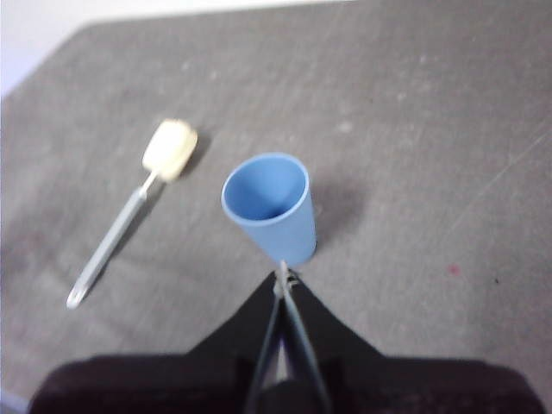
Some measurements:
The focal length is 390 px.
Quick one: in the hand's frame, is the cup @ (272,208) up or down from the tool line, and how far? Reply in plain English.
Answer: The up/down offset of the cup @ (272,208) from the tool axis, in the gripper frame, is 3 inches down.
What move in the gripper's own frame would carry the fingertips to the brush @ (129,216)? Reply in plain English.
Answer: The hand-frame displacement from the fingertips to the brush @ (129,216) is 8 inches left, 5 inches down and 14 inches forward.
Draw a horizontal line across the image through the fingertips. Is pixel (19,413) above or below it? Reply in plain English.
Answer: In the image, pixel (19,413) is below the fingertips.
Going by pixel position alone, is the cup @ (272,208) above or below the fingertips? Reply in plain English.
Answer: In the picture, the cup @ (272,208) is above the fingertips.
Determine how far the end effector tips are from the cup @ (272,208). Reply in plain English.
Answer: Measured at the fingertips, my distance to the cup @ (272,208) is 11 inches.
